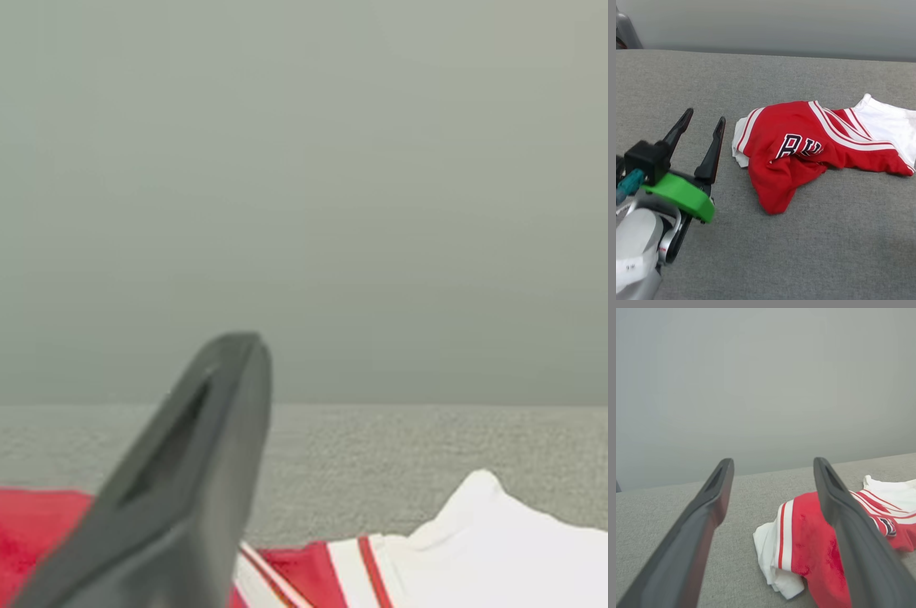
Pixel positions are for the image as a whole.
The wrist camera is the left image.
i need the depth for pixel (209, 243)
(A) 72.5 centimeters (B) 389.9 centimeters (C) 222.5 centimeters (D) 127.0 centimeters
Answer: (A) 72.5 centimeters
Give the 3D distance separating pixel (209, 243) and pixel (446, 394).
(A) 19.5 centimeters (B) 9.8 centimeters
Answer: (A) 19.5 centimeters
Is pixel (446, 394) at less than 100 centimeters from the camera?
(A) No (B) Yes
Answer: (B) Yes
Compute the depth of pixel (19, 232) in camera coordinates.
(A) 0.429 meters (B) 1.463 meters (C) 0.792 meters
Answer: (C) 0.792 meters
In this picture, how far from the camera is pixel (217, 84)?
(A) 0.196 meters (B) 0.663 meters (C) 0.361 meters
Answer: (B) 0.663 meters
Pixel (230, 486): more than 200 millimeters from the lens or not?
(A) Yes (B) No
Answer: (B) No
